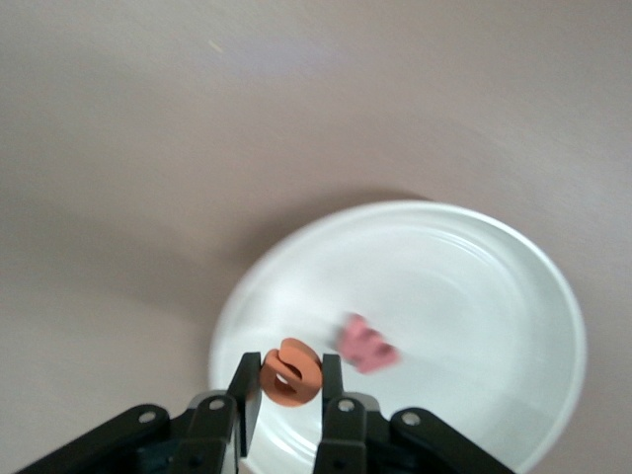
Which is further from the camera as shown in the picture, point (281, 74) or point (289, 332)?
point (289, 332)

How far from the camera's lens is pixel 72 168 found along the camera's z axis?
0.195 meters

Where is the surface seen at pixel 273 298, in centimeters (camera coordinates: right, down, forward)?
(-2.4, 3.2, 20.6)

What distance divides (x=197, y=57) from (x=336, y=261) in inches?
4.79

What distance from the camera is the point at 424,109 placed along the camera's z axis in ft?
0.624

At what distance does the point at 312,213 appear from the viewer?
0.203m

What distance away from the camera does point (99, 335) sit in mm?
220

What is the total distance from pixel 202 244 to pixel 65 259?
7.7cm

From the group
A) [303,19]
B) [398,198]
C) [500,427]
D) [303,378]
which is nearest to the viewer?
[303,378]

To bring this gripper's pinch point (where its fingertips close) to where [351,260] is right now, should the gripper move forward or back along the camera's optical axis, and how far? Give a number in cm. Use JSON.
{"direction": "forward", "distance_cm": 4.1}

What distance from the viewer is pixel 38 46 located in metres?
0.179

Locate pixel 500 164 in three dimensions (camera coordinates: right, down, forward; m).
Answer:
(0.095, -0.039, 0.198)

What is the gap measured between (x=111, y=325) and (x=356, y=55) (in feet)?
0.652

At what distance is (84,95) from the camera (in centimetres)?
18.5

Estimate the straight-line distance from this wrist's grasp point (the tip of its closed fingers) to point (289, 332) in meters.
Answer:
0.053

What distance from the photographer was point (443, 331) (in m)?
0.219

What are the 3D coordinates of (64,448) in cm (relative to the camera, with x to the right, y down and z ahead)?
(-6.6, 5.5, 9.9)

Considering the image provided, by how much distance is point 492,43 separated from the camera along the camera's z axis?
0.183 meters

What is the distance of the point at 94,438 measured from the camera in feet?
0.332

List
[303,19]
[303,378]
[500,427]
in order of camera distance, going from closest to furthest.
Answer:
1. [303,378]
2. [303,19]
3. [500,427]

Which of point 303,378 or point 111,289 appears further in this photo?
point 111,289

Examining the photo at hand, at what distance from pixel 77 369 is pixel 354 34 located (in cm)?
24.2

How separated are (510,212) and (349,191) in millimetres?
88

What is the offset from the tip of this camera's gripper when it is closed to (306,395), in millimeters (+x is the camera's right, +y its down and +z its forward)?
(6, 0, -19)

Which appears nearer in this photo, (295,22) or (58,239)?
(295,22)

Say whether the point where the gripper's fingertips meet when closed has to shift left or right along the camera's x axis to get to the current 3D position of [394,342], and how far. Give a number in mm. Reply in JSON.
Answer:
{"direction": "right", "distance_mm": 55}

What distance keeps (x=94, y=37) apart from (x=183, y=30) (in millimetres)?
42
